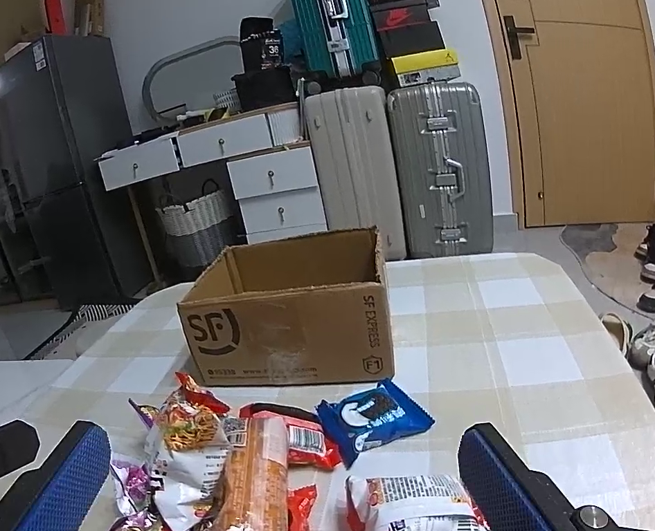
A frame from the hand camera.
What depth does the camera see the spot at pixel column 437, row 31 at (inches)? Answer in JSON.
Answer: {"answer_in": 56.7}
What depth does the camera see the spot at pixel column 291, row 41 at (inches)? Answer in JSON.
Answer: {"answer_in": 60.3}
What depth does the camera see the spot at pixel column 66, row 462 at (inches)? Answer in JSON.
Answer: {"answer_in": 2.9}
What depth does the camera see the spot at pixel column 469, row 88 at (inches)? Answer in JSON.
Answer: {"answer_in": 53.8}
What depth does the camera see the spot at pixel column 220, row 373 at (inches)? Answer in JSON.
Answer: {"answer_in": 16.1}
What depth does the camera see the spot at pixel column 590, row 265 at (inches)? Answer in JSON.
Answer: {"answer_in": 58.9}
